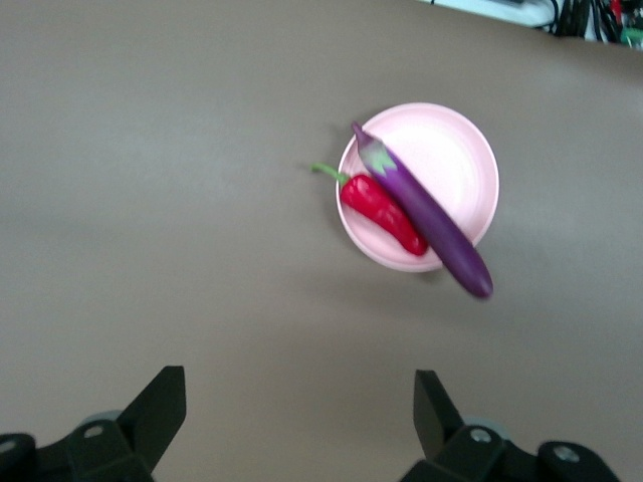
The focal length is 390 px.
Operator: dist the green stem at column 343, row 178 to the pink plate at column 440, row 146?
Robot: 13.6 cm
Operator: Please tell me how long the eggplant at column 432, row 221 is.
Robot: 25.5 cm
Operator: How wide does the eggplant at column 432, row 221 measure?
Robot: 3.5 cm
